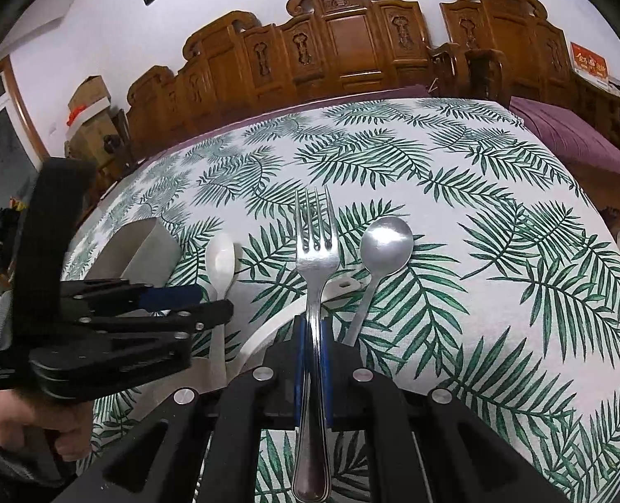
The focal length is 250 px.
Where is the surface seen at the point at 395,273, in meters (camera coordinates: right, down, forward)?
(0.064, 0.016, 0.184)

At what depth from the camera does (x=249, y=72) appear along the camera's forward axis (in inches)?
42.81

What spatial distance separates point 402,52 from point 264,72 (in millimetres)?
690

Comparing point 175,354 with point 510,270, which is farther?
point 510,270

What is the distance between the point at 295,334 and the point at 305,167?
28.3 centimetres

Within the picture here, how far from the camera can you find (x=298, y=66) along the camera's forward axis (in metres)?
1.01

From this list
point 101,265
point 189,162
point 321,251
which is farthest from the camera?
point 189,162

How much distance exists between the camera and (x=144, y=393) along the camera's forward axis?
16.5cm

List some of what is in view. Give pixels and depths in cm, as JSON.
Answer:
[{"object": "metal spoon", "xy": [386, 244], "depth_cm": 18.1}, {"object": "metal fork", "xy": [316, 248], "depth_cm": 14.7}]

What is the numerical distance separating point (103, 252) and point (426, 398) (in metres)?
0.39

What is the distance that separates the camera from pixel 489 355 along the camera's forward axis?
0.393ft

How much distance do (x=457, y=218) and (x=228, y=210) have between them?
0.888ft

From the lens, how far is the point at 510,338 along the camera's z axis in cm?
12.0

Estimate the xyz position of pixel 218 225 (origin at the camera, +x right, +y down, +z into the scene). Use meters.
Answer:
(-0.115, -0.033, 0.304)

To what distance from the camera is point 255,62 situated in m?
1.04

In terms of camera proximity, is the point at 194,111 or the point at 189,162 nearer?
the point at 189,162

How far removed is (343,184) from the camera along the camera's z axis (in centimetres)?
28.5

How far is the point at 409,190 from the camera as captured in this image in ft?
0.81
